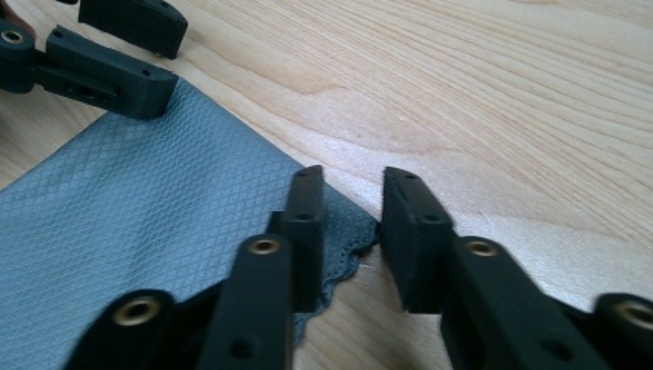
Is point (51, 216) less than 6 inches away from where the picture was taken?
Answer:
yes
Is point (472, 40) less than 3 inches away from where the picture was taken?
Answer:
no
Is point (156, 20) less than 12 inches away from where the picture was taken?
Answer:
yes
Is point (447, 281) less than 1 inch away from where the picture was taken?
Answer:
no
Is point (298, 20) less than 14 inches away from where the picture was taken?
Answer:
yes
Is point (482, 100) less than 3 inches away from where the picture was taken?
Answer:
no
